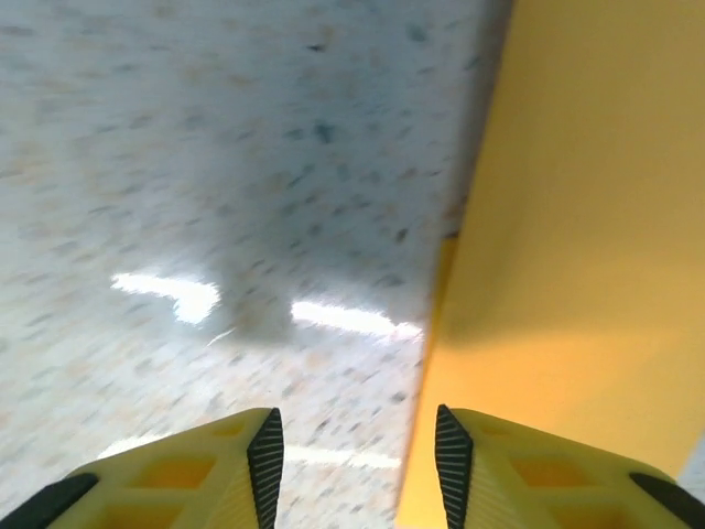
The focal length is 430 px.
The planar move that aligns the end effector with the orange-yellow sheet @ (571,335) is 5.8 centimetres to the right and 0.4 centimetres up.
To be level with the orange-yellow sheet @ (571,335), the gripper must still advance 3.0 centimetres.
